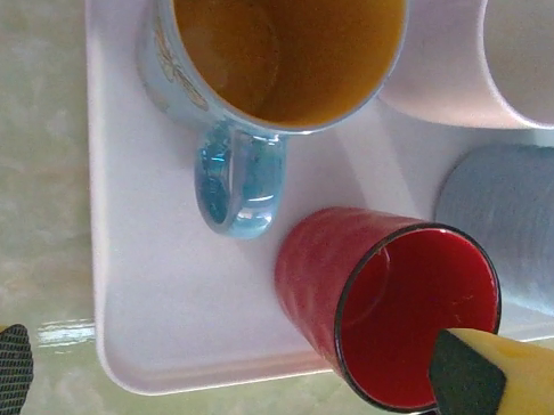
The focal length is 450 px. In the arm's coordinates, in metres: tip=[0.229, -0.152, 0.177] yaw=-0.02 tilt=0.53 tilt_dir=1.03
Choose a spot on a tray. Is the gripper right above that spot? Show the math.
Tray: pixel (149, 251)
Spot straight below the gripper: (150, 218)
Offset right in the image ~ 0.000 m
Offset up in the image ~ -0.019 m
Image right, in the arm's axes = (cos(yaw), sin(yaw)) = (cos(-0.02), sin(-0.02)) = (1.000, -0.020)
Image up, in the arm's axes = (-sin(yaw), cos(yaw)) = (0.020, 1.000)
Move = offset right * image right + offset up * image up = 0.000 * (1.000, -0.020) + (-0.019) * (0.020, 1.000) = (0.000, -0.019) m
Target = tip + move = (0.229, -0.152) + (0.000, -0.019) = (0.229, -0.171) m
Distance to move = sqrt(0.000**2 + (-0.019)**2) = 0.019 m
Lined up (within 0.02 m)? 0.019 < 0.02, so yes
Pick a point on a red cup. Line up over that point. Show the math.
Red cup: pixel (394, 291)
Spot straight below the gripper: (150, 218)
Offset right in the image ~ 0.145 m
Offset up in the image ~ -0.046 m
Image right, in the arm's axes = (cos(yaw), sin(yaw)) = (cos(-0.02), sin(-0.02)) = (1.000, -0.020)
Image up, in the arm's axes = (-sin(yaw), cos(yaw)) = (0.020, 1.000)
Move = offset right * image right + offset up * image up = 0.145 * (1.000, -0.020) + (-0.046) * (0.020, 1.000) = (0.144, -0.049) m
Target = tip + move = (0.229, -0.152) + (0.144, -0.049) = (0.373, -0.201) m
Distance to move = sqrt(0.144**2 + (-0.049)**2) = 0.152 m
Lined up already (within 0.02 m)? 0.152 >= 0.02, so no
